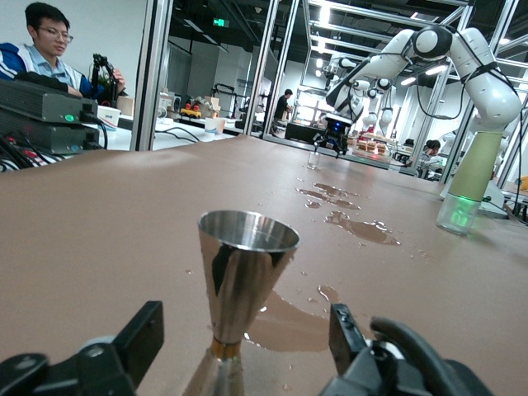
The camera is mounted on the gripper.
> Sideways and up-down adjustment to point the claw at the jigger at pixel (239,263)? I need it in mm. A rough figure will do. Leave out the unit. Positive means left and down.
+0, -41
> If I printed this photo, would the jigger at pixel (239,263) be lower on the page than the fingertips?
no
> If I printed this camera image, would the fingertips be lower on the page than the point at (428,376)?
no
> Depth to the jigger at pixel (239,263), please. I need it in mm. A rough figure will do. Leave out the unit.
128
